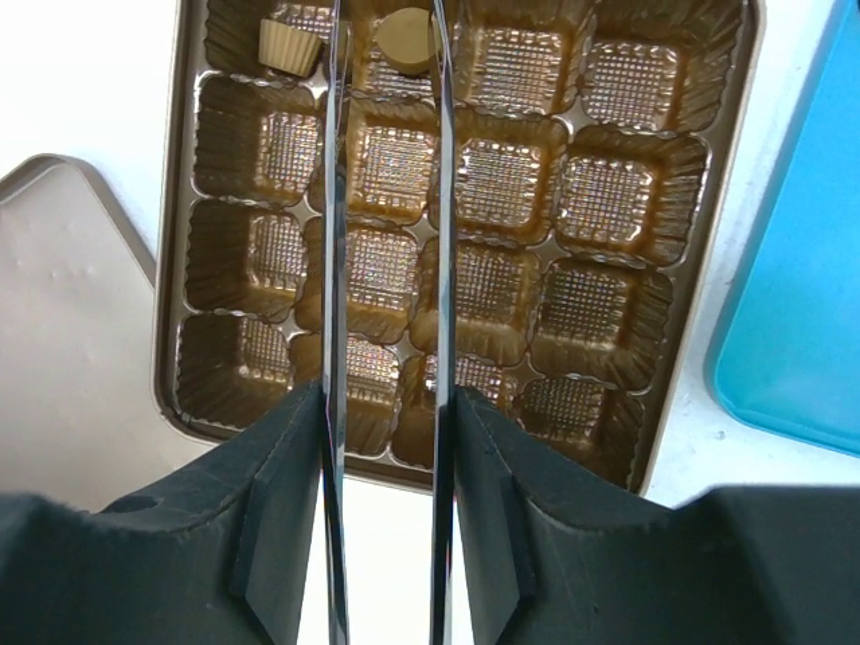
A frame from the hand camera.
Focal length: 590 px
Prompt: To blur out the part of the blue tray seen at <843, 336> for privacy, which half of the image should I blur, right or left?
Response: right

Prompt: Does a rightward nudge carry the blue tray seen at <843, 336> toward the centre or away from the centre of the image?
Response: away from the centre

